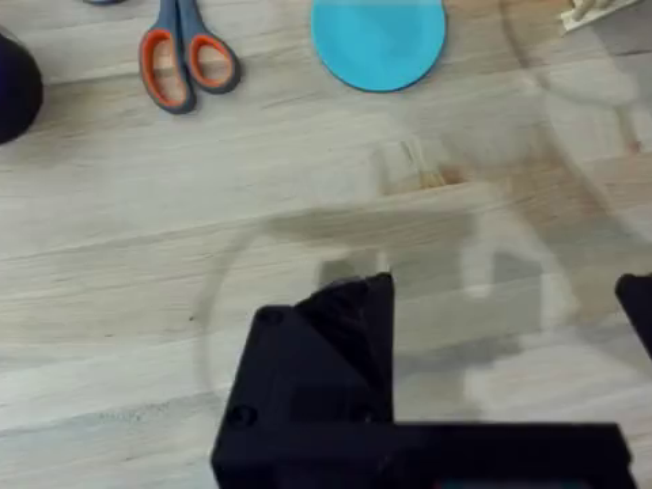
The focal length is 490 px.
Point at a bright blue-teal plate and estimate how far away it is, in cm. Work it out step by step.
Pixel: (378, 35)
Endpoints: (315, 45), (442, 45)
Span in pixels = 442 - 315 = 127 px
Real span ≈ 10.8 cm
Depth = focal length * real span / span in pixels = 490 * 10.8 / 127 = 41.7 cm
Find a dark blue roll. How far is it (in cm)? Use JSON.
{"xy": [0, 76], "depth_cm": 36.3}
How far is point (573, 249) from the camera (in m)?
0.44
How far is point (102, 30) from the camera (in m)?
0.41
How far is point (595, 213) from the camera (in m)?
0.44
